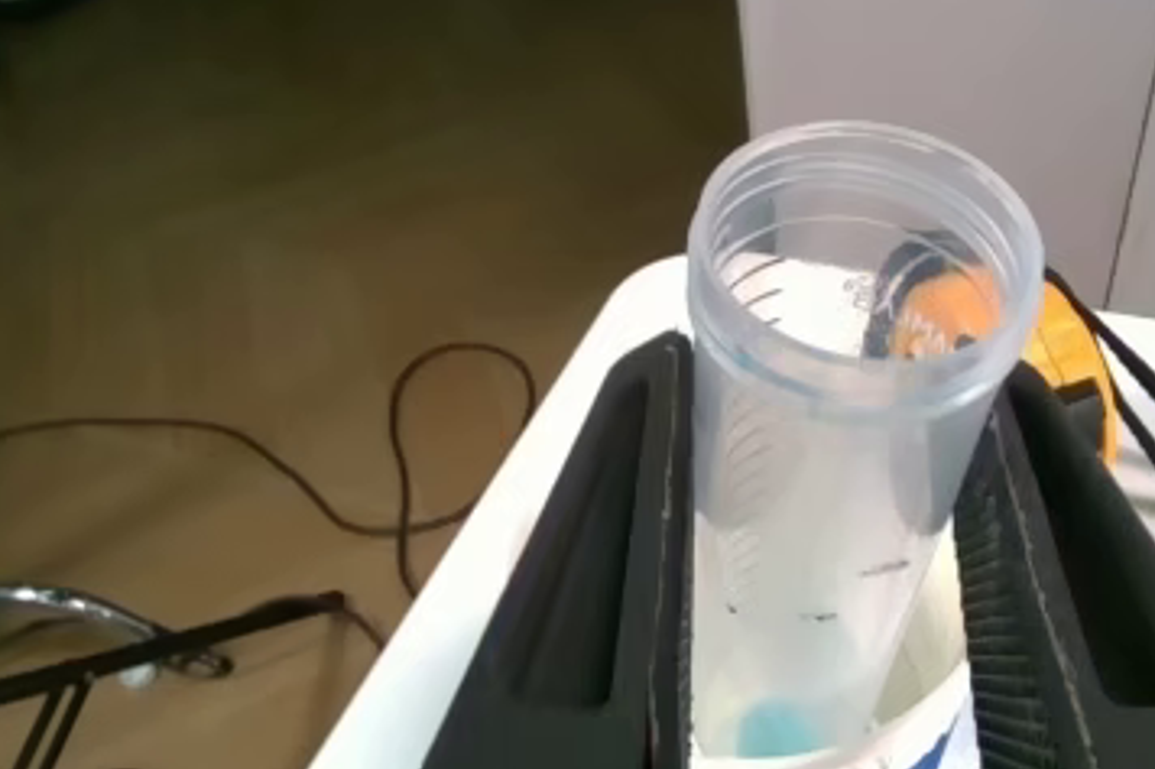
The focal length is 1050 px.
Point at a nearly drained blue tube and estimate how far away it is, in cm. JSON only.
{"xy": [838, 390], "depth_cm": 9.5}
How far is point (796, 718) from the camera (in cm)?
13.8
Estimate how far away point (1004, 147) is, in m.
1.021
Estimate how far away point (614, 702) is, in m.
0.078
